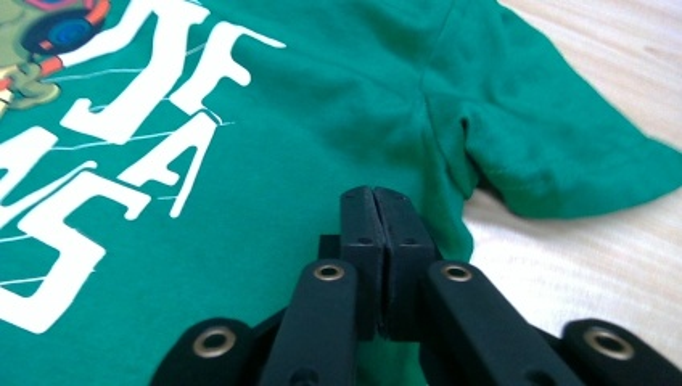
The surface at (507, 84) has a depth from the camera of 14.2 centimeters.
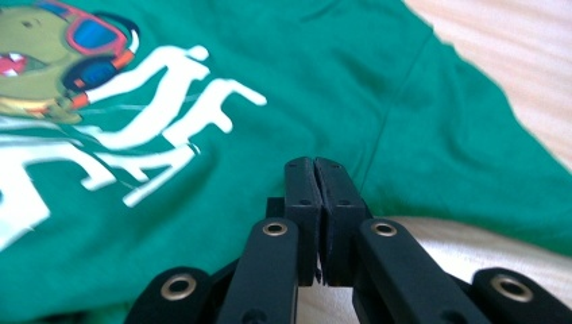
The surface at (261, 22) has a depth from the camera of 18.0 centimeters.
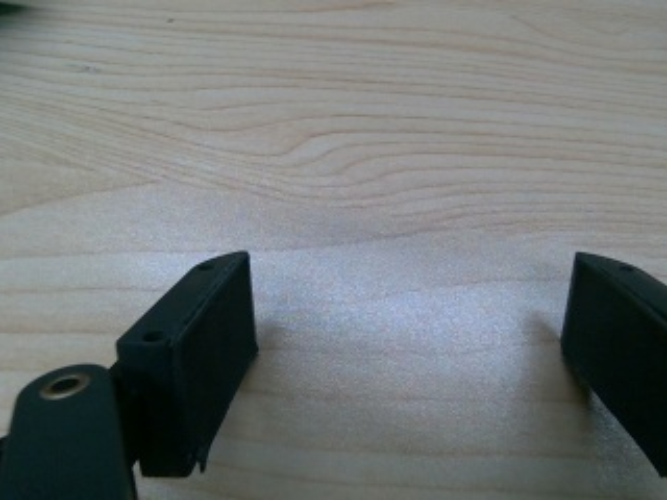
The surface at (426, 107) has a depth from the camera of 13.8 centimeters.
